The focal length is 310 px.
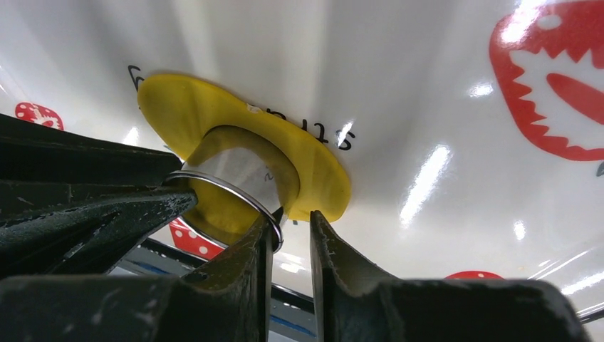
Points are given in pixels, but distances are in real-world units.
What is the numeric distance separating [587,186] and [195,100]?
15.4 cm

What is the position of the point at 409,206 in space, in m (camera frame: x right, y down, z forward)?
(0.050, 0.016, 0.144)

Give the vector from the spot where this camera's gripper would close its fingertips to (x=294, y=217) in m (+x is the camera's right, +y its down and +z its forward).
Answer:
(-0.001, 0.006, 0.032)

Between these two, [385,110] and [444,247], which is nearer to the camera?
[385,110]

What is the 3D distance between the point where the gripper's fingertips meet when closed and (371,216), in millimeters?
41

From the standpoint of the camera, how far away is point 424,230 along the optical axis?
0.152 m

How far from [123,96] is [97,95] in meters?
0.020

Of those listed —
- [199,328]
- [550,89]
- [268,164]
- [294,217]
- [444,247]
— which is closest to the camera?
[199,328]

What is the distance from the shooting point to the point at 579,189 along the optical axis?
0.348 ft

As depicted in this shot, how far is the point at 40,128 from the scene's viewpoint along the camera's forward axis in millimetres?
117

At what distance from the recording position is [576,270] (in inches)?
5.36

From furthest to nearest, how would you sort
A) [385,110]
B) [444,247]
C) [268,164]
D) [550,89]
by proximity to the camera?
[444,247] > [268,164] > [385,110] > [550,89]

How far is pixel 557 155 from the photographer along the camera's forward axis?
10.0cm

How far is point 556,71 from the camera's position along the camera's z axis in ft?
0.271

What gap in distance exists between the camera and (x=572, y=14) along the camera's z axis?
73 millimetres

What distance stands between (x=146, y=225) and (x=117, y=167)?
3.0 cm

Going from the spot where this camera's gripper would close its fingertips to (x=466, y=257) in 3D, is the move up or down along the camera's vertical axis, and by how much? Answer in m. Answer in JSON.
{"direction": "down", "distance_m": 0.023}

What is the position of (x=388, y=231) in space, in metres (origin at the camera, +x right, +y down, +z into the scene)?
(0.046, 0.031, 0.163)

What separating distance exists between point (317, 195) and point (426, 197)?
5.1 centimetres

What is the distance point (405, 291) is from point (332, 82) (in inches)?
3.34

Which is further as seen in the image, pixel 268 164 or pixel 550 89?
pixel 268 164

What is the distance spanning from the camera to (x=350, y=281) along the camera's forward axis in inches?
2.74

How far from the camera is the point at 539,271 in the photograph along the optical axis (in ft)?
0.476

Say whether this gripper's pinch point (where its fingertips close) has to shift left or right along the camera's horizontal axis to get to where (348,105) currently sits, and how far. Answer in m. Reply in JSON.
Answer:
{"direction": "right", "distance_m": 0.021}

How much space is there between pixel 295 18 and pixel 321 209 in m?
0.095

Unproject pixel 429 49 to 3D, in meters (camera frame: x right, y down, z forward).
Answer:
(0.037, -0.036, 0.090)

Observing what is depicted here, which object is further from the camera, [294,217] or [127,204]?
[294,217]
